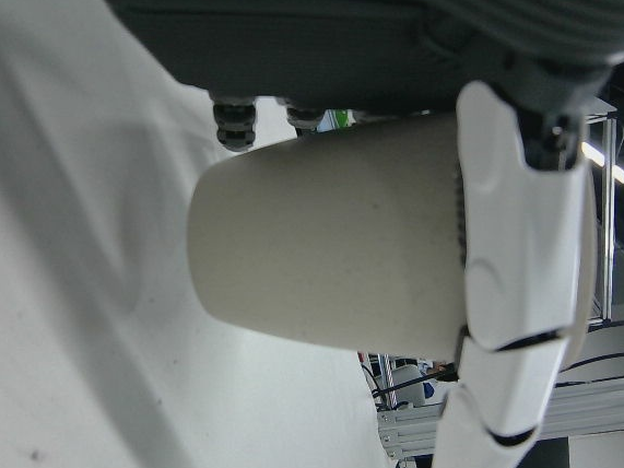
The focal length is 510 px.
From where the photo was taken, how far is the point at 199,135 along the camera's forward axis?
0.24 meters

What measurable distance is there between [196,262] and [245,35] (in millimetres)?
71

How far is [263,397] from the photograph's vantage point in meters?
0.26

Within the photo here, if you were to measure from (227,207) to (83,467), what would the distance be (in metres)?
0.07

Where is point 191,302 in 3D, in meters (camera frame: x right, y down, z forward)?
(-0.047, 0.027, 0.197)

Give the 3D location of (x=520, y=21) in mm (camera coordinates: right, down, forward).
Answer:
(25, -26, 61)

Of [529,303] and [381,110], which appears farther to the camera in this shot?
[381,110]

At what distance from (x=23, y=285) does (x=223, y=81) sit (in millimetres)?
65

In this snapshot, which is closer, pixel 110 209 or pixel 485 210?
pixel 485 210

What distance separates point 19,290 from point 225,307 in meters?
0.05

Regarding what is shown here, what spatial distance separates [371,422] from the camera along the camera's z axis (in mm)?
640

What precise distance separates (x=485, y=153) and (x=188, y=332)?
5.61 inches

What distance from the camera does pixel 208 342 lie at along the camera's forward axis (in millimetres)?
204

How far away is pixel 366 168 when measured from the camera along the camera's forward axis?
0.363 ft

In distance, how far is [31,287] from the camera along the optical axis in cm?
11.6

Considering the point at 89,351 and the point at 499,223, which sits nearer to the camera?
the point at 499,223

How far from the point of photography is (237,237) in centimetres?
12.7

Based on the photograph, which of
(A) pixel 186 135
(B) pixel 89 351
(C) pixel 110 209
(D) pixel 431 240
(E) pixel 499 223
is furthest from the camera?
(A) pixel 186 135

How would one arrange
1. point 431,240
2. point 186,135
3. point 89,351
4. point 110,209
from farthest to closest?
point 186,135 > point 110,209 > point 89,351 > point 431,240

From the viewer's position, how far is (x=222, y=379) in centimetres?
21.0

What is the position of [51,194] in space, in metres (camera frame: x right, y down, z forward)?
(-0.066, -0.010, 0.129)

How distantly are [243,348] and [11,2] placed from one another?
16.6 centimetres

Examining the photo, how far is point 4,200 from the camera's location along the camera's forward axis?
0.11 metres
